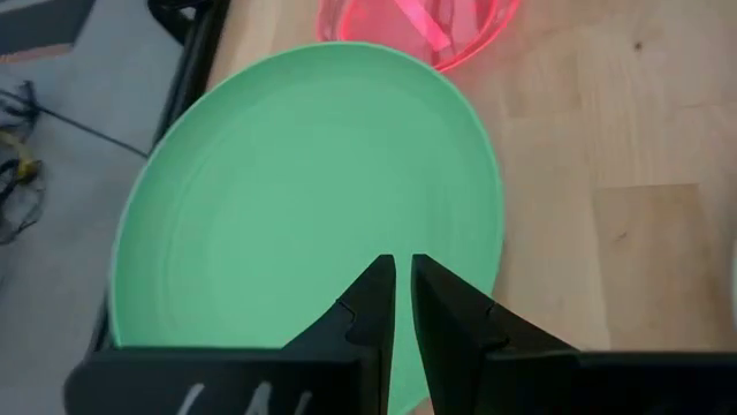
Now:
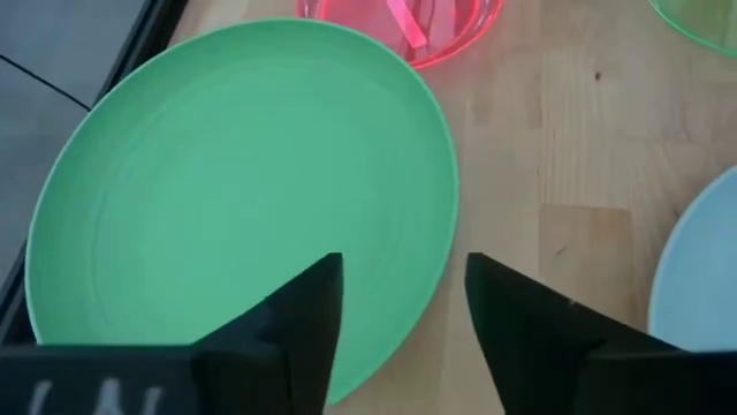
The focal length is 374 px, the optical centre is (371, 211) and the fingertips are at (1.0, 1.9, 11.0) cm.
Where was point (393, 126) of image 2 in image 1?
[427, 131]
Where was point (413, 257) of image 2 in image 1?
[466, 257]
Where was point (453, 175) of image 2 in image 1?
[494, 172]
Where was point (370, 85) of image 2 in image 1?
[399, 95]
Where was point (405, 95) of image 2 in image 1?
[436, 99]
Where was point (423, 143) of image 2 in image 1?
[459, 144]
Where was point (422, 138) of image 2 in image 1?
[458, 140]
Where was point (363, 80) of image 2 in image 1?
[391, 91]
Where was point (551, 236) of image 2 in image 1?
[609, 222]
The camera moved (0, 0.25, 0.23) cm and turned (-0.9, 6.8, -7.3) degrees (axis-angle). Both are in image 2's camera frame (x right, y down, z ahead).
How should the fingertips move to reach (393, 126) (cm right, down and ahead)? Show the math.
Same point in image 1: (427, 131)
Lens distortion: small
Without the rotation = (427, 131) rotated by (0.9, -6.8, 7.3) degrees = (392, 131)
Disparity in y = 131 - 126 = 5 px, too small to triangulate
Depth by eye: about 22.6 cm
Right of the camera = (x - centre x) * depth / focal length = (393 - 371) * 22.6 / 374 = 1.3 cm
Down from the camera = (y - centre y) * depth / focal length = (126 - 211) * 22.6 / 374 = -5.1 cm
Offset = (right, down, depth) - fingertips = (1.3, -5.1, 22.6) - (1.0, 1.9, 11.0) = (0.3, -7.0, 11.6) cm
Would the fingertips close on that exact spot? no
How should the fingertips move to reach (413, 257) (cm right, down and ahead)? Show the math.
Same point in image 1: (466, 257)
Lens distortion: small
Without the rotation = (466, 257) rotated by (0.9, -6.8, 7.3) degrees = (414, 259)
Disparity in y = 259 - 257 = 2 px, too small to triangulate
Depth by eye: about 19.6 cm
Right of the camera = (x - centre x) * depth / focal length = (413 - 371) * 19.6 / 374 = 2.2 cm
Down from the camera = (y - centre y) * depth / focal length = (257 - 211) * 19.6 / 374 = 2.4 cm
Offset = (right, down, depth) - fingertips = (2.2, 2.4, 19.6) - (1.0, 1.9, 11.0) = (1.2, 0.5, 8.6) cm
Would the fingertips close on that exact spot? no
